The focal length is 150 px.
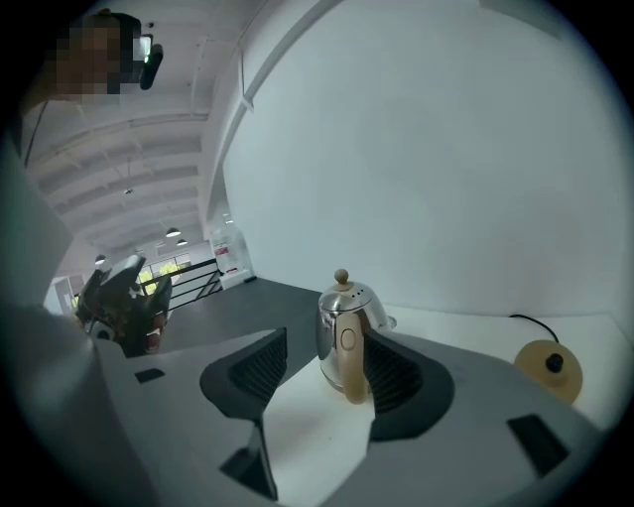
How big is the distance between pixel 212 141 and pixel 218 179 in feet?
1.775

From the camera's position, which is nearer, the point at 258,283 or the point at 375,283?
the point at 375,283

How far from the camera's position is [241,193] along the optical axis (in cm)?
114.8

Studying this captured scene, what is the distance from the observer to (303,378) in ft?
0.842

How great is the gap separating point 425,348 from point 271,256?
3.240 ft

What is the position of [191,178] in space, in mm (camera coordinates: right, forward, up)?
(-3595, 3287, 2177)

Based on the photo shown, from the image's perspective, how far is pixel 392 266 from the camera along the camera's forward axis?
1.373 ft

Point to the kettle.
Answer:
[347, 335]

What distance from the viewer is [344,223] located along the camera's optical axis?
1.672ft

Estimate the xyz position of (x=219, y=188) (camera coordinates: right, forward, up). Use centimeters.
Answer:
(-157.5, 206.3, 106.4)

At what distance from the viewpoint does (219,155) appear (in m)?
1.319

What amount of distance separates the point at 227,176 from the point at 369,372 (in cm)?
187.8

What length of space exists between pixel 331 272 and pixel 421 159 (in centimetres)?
48.8

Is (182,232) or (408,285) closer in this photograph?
(408,285)

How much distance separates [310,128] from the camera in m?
0.499

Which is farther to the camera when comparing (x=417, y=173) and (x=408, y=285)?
(x=408, y=285)

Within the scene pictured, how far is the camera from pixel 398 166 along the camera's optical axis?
33.5 cm

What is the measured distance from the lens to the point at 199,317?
2.274 feet
